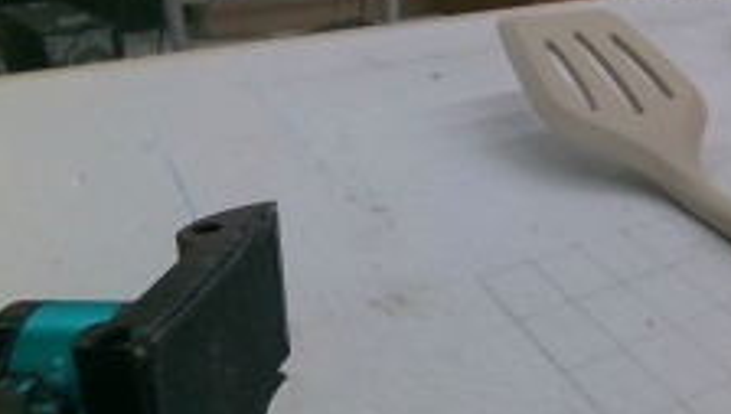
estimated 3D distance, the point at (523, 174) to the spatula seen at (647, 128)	53 mm.
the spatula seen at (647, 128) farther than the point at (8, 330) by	189 mm.
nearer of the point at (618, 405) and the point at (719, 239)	The point at (618, 405).
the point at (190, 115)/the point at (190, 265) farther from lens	The point at (190, 115).
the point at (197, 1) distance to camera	1963 mm.
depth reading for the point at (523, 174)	283 mm.
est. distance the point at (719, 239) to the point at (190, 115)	241 mm.
